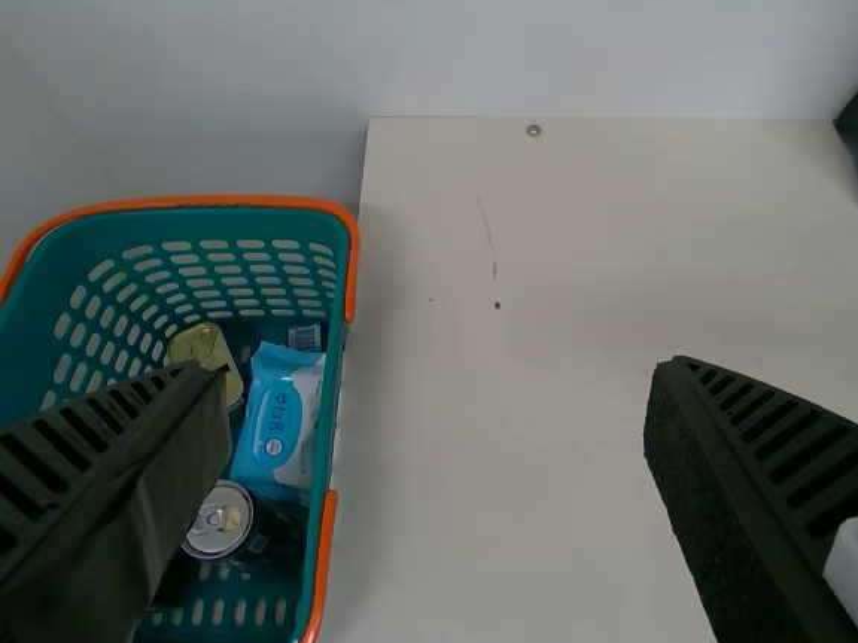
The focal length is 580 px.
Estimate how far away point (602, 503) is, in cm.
42.6
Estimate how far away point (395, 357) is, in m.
0.478
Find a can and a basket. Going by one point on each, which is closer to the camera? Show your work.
Can: at (240, 533), depth ≈ 40.0 cm
Basket: at (110, 277), depth ≈ 52.2 cm
Depths: 40.0 < 52.2
Closer to the camera: can
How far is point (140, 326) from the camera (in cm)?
56.3
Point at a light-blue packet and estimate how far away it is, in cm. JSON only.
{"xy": [273, 460], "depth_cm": 52.5}
